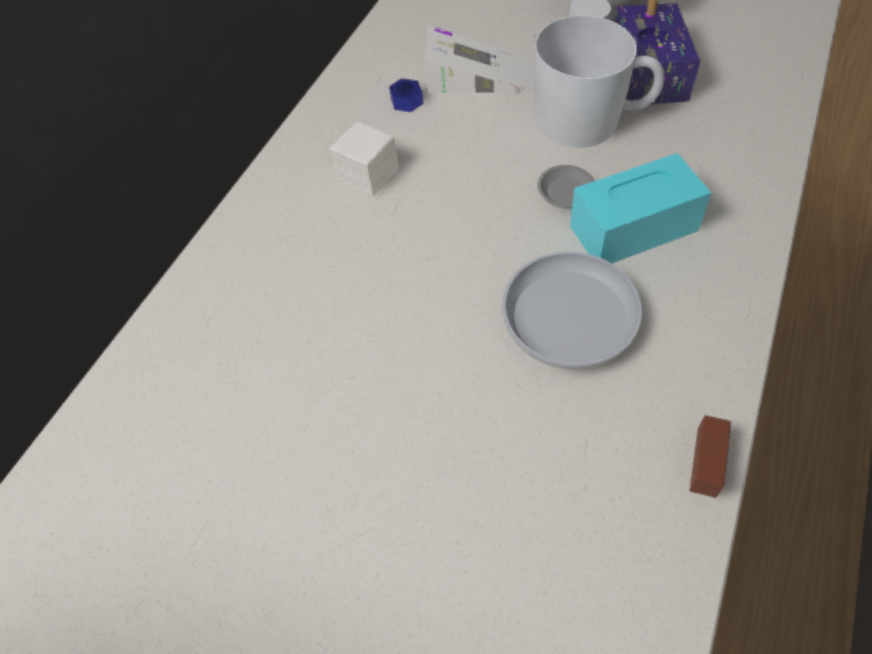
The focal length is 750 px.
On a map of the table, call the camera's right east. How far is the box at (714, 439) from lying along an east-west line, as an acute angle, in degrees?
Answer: 72
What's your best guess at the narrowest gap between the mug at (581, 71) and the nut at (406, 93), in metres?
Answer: 0.120
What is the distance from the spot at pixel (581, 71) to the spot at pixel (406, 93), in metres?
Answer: 0.189
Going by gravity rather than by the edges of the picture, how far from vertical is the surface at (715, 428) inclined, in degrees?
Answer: 90
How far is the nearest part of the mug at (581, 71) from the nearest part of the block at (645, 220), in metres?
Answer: 0.081
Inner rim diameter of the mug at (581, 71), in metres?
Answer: 0.095
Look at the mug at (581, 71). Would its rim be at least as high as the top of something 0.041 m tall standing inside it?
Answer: Yes
